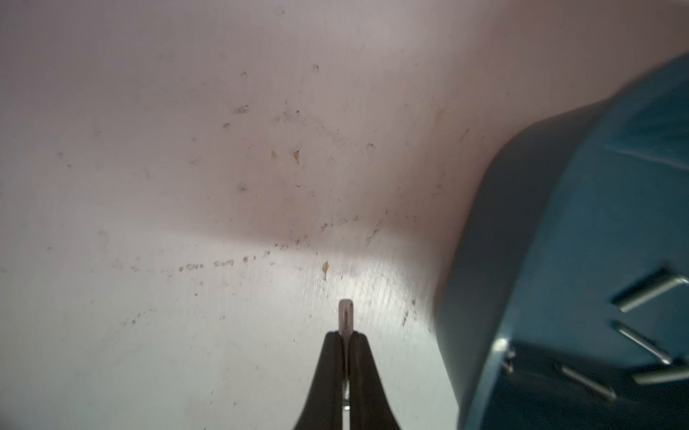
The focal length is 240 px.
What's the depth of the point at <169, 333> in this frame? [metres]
About 0.154 m from the camera.
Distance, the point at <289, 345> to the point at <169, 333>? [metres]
Around 0.078 m, point to point.
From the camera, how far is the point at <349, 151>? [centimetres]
Close to 12.8 cm.
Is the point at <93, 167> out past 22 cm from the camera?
no
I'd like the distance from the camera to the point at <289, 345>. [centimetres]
Roughly 15.3 cm from the viewpoint.
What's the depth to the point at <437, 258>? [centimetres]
Somewhere near 13.8 cm.
